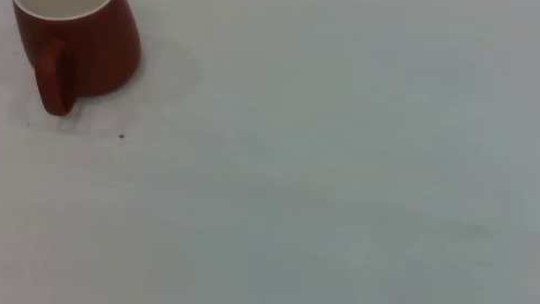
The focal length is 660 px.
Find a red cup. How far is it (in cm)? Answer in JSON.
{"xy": [77, 28], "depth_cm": 51.5}
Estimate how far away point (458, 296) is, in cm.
49.2
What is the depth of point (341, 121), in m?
0.576
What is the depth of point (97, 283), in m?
0.487
